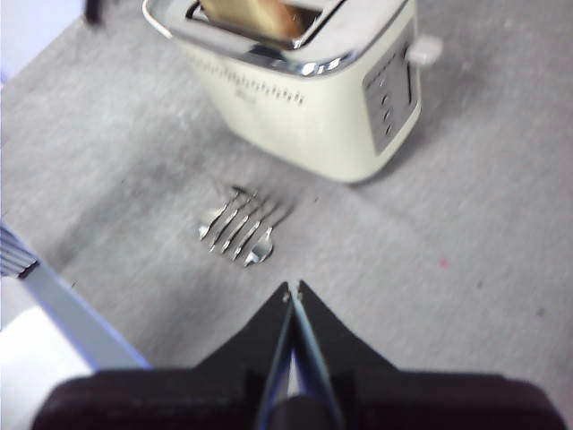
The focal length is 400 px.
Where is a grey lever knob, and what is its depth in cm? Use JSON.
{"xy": [426, 48], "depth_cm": 35.8}
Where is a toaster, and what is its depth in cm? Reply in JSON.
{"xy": [325, 98], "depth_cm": 34.6}
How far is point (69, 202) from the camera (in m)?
0.60
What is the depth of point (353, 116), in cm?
36.6
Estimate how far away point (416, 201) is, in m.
0.44
